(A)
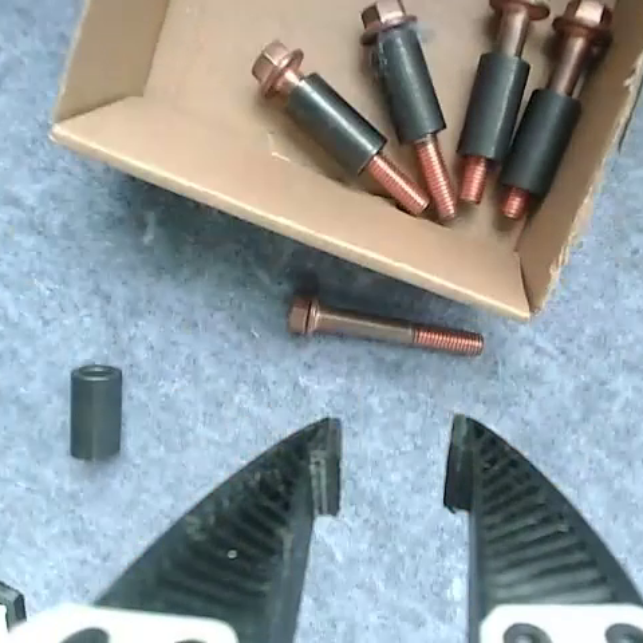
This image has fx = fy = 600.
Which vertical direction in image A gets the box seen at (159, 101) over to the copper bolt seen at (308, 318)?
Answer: down
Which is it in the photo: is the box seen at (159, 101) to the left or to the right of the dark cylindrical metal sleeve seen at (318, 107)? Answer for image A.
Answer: left
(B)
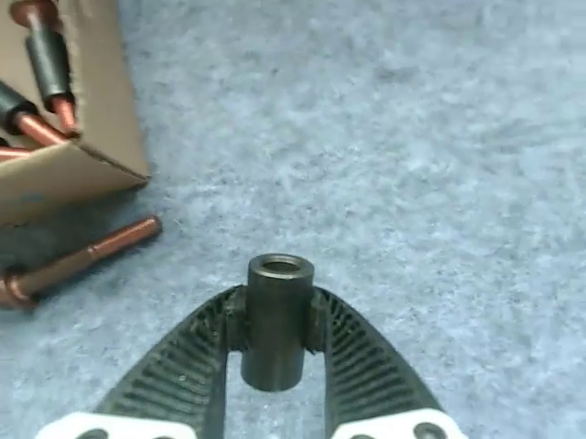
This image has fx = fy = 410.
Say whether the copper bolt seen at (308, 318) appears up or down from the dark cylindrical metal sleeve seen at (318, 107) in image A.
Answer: down
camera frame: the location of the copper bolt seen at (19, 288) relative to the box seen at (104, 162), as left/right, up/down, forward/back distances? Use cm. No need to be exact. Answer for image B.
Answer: left 5; down 5; forward 2
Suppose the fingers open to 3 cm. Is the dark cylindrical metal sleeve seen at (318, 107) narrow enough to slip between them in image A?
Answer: Yes.
